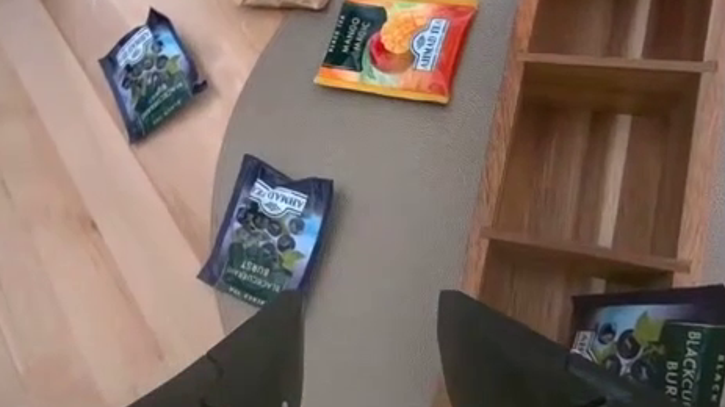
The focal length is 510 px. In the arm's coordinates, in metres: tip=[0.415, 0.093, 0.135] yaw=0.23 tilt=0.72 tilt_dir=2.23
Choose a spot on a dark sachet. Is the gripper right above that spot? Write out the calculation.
Dark sachet: at (653, 338)
Going straight down, the gripper lands at: (454, 343)
Error right in the picture ≈ 0.070 m
Error up in the picture ≈ -0.002 m
Picture right, in the arm's axes = (cos(yaw), sin(yaw)) = (cos(0.23), sin(0.23)) = (0.974, 0.228)
Picture up, in the arm's axes = (-sin(yaw), cos(yaw)) = (-0.228, 0.974)
Move = error right × picture right + error up × picture up = 0.070 × (0.974, 0.228) + (-0.002) × (-0.228, 0.974) = (0.069, 0.014) m
New position = tip + move = (0.415, 0.093) + (0.069, 0.014) = (0.484, 0.107) m
Distance to move = √(0.069² + 0.014²) = 0.070 m
Lined up (within 0.02 m)? 0.070 ≥ 0.02, so no
